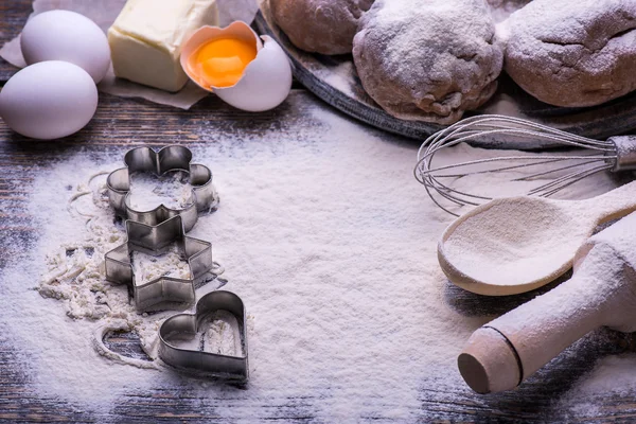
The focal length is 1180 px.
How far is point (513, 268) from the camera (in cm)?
55.3
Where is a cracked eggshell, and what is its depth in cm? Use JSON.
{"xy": [255, 74], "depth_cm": 64.4}
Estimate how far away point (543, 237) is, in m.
0.565
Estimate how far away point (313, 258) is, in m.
0.577
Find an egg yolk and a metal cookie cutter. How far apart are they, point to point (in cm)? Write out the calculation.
Egg yolk: pixel (223, 60), depth ≈ 66.9 cm
Metal cookie cutter: pixel (158, 247), depth ≈ 58.2 cm
Difference in the image plane ≈ 10.6 cm
Depth difference = 66.9 − 58.2 = 8.7 cm
Total distance = √(difference in the image plane² + depth difference²) = √(10.6² + 8.7²) = 13.7 cm
